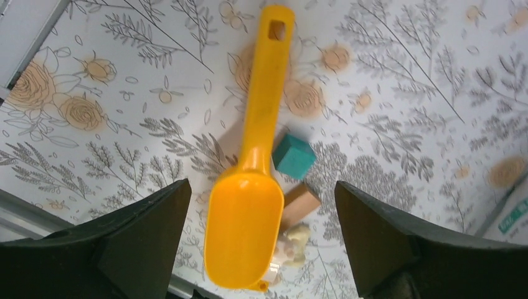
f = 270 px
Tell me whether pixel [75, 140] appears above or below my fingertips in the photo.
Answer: above
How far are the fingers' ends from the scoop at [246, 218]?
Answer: roughly 2.8 inches
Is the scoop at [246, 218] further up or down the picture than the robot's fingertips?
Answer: down
